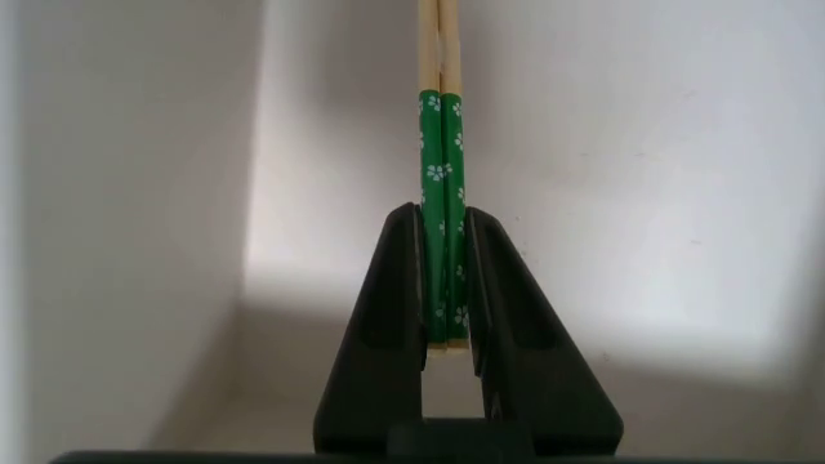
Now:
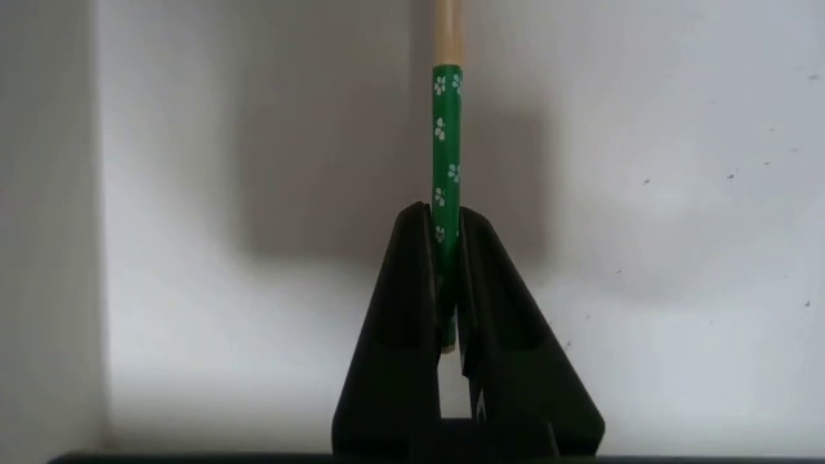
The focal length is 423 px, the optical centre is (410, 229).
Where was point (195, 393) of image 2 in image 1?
[296, 279]
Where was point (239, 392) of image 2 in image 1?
[323, 280]
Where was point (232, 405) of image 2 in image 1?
[318, 289]
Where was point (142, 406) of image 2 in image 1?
[262, 286]
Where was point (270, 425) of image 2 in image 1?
[340, 305]
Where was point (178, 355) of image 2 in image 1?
[289, 252]
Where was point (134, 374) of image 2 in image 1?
[260, 264]
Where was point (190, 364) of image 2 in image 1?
[295, 258]
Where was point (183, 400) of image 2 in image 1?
[288, 283]
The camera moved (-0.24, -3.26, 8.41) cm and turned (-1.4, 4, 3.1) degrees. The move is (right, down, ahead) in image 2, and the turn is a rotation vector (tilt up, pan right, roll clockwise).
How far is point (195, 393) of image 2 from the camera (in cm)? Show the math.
Same point in image 1: (296, 279)
Lens distortion: small
Corrected for the turn = (296, 279) rotated by (1.4, -4, -3.1) degrees = (267, 277)
Parallax in y = 277 - 393 = -116 px
Pixels from centre = 277 - 229 = 48 px
Depth = (focal length × move down - pixels from centre × move ahead) / parallax = (423 × (-3.26) - 48 × 8.41) / (-116) = (-1378.98 - 403.68) / (-116) = -1782.66 / (-116) = 15.4 cm
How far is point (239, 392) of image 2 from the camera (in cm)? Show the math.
Same point in image 1: (323, 280)
Lens distortion: small
Corrected for the turn = (323, 280) rotated by (1.4, -4, -3.1) degrees = (295, 276)
Parallax in y = 276 - 392 = -116 px
Pixels from centre = 276 - 229 = 47 px
Depth = (focal length × move down - pixels from centre × move ahead) / parallax = (423 × (-3.26) - 47 × 8.41) / (-116) = (-1378.98 - 395.27) / (-116) = -1774.25 / (-116) = 15.3 cm
